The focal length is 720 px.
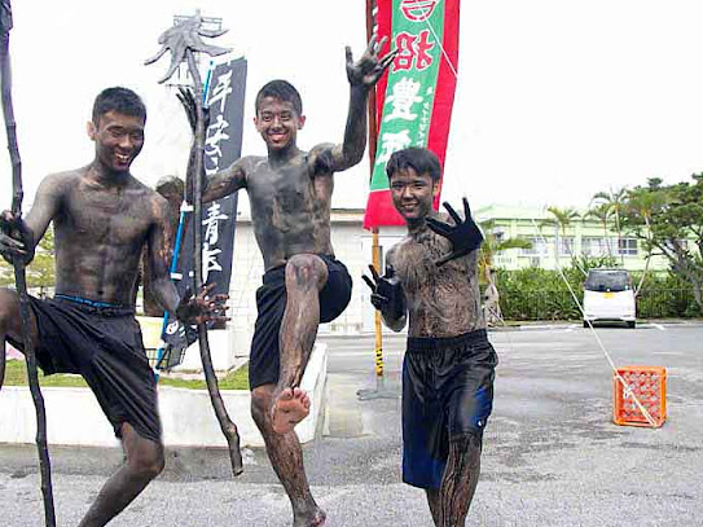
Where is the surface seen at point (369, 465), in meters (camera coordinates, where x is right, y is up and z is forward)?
(0.15, -1.63, 5.83)

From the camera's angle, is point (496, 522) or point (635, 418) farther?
point (635, 418)

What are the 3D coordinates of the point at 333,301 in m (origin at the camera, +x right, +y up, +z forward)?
(-0.09, -0.19, 3.63)

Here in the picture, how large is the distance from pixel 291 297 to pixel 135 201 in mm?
892

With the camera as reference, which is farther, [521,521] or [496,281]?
[496,281]

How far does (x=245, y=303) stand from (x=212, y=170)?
1235 centimetres

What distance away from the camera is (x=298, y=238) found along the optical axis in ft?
12.1

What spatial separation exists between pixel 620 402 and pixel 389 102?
4.02m

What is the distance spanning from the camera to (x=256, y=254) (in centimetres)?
1836

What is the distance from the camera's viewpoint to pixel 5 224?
272cm

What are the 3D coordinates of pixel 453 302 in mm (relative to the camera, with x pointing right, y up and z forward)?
(495, -188, 3517)

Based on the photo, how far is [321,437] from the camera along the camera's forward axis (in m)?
6.91

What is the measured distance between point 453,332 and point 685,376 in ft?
30.3

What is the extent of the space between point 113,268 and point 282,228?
2.90 feet

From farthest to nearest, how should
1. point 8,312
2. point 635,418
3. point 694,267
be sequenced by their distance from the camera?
point 694,267
point 635,418
point 8,312

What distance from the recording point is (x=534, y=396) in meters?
9.43

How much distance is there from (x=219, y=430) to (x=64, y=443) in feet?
4.59

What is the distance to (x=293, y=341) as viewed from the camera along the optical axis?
10.4ft

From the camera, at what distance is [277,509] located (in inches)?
184

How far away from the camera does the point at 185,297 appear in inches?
130

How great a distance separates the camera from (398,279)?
361 cm

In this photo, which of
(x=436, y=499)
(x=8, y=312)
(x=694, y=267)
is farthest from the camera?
(x=694, y=267)

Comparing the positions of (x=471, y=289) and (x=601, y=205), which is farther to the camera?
(x=601, y=205)
